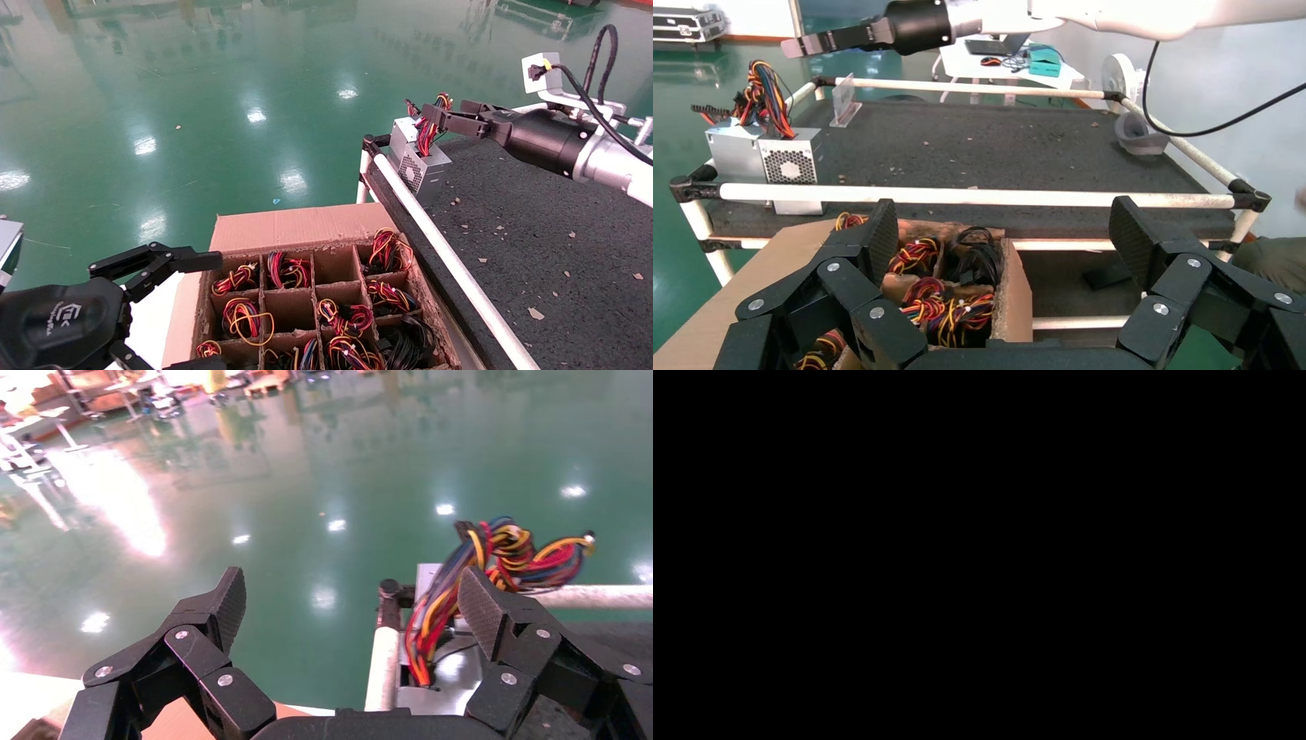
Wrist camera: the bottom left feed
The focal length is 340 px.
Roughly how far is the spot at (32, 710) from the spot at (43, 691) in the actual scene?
approximately 5.0 centimeters

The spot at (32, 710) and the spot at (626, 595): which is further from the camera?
the spot at (32, 710)

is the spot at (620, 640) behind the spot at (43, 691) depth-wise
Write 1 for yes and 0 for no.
0

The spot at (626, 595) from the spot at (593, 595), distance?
approximately 3.3 centimeters

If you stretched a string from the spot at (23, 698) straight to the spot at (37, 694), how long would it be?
approximately 3.1 centimeters

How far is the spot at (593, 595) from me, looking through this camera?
approximately 40.2 centimeters

